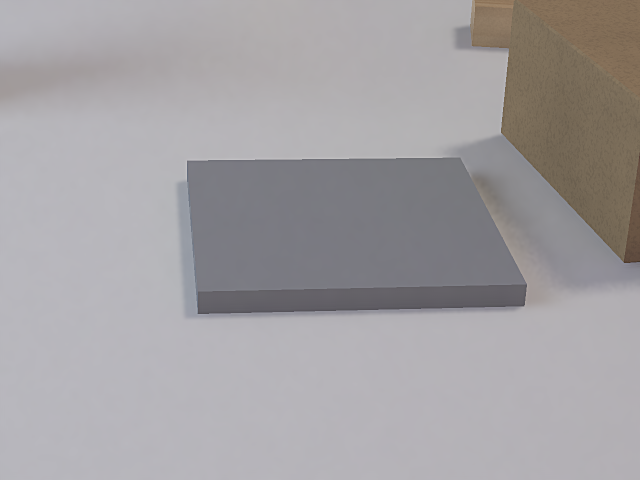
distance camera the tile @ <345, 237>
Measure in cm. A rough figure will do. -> 46 cm.
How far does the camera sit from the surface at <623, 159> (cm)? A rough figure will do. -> 46 cm.
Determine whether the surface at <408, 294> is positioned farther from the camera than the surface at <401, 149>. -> No.
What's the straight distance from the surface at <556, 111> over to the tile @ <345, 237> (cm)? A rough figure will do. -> 10 cm.
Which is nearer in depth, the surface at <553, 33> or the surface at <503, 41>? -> The surface at <553, 33>.
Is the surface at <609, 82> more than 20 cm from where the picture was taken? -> Yes.
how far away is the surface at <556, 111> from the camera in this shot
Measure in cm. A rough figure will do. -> 51 cm.
